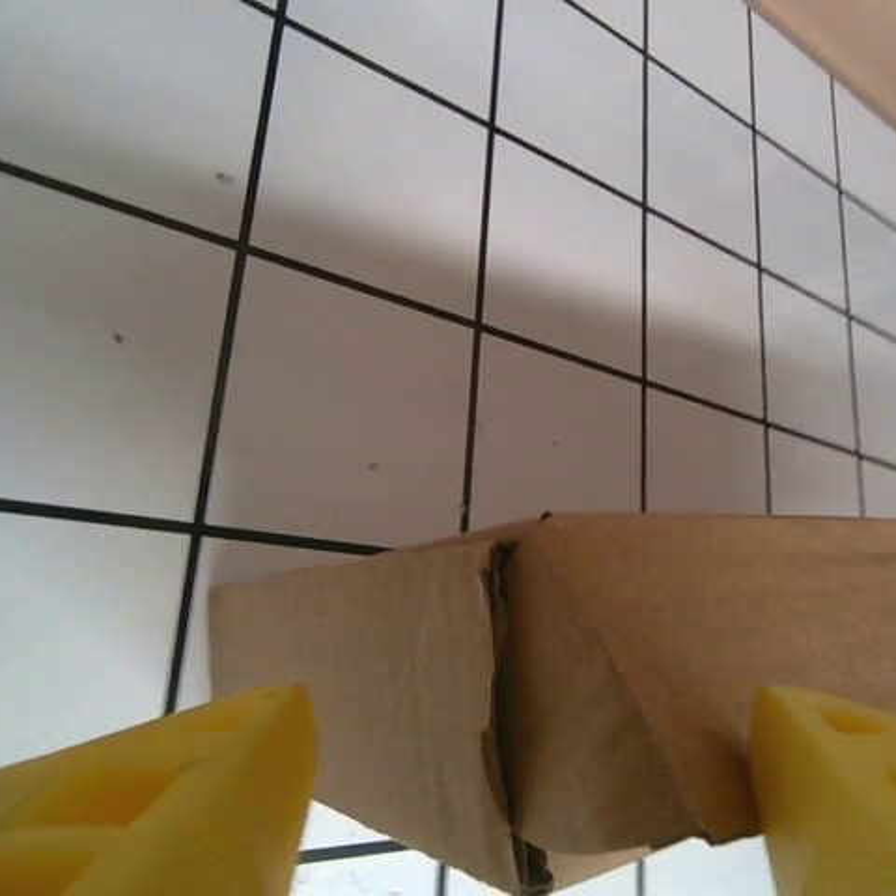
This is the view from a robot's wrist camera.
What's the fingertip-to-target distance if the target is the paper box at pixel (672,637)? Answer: 1.1 in
